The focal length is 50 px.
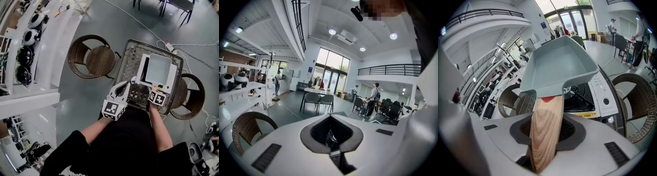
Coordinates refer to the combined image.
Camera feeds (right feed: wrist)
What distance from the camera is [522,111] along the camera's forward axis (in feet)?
1.13

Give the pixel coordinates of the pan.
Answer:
[557, 65]

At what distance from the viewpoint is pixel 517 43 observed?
3.70 m

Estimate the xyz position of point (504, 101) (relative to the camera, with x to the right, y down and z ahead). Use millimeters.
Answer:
(-689, 235, 665)

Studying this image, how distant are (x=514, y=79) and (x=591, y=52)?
324.9 centimetres

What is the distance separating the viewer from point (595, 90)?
15.7 cm

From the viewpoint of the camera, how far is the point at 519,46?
3.89 metres

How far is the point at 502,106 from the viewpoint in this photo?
1.989ft

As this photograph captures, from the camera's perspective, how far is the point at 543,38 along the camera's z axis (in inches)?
121.61

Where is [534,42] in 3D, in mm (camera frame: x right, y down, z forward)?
(-1066, -3429, 3226)

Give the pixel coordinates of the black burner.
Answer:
(579, 95)

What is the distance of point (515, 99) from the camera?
2.684 feet

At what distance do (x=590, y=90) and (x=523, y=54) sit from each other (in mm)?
3937

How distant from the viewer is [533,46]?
3385 mm
